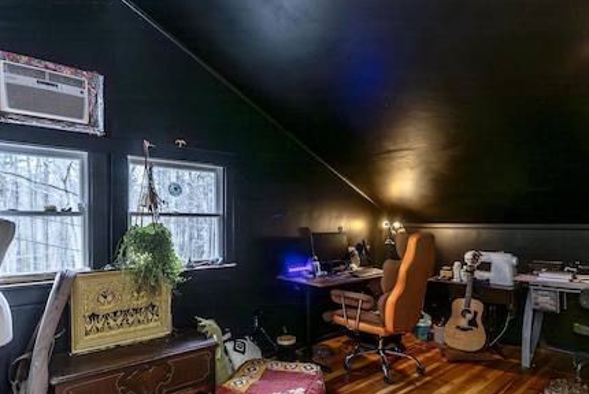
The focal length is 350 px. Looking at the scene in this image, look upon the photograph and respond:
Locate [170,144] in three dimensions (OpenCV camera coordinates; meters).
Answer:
(-1.02, -0.41, 2.85)

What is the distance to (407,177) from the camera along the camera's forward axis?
384 cm

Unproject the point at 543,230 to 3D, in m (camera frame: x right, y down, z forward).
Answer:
(2.61, 0.39, 3.84)

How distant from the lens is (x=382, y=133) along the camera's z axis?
10.8 feet

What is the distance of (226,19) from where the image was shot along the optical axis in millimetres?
2657

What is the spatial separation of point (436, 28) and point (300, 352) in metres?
2.93

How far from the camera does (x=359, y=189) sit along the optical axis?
14.7 ft

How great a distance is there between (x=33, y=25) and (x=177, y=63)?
1.00 metres

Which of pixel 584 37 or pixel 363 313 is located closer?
pixel 584 37

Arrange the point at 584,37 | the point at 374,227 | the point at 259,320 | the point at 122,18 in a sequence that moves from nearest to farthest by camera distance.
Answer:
the point at 584,37, the point at 122,18, the point at 259,320, the point at 374,227

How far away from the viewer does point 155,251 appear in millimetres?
2387

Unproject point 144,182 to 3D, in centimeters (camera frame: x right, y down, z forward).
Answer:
(-119, -10, 269)

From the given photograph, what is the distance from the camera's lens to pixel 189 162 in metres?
2.98

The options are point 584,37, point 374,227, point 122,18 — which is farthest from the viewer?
point 374,227

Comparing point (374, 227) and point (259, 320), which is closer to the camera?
point (259, 320)

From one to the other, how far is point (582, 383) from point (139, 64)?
441 cm

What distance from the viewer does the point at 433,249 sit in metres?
2.99

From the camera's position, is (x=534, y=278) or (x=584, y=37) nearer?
(x=584, y=37)

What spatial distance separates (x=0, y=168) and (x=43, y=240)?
507 millimetres

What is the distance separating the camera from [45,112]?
7.30 ft

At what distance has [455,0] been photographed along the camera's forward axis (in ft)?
6.77

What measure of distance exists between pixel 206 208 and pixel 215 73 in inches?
47.8

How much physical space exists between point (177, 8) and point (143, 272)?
1.93 metres
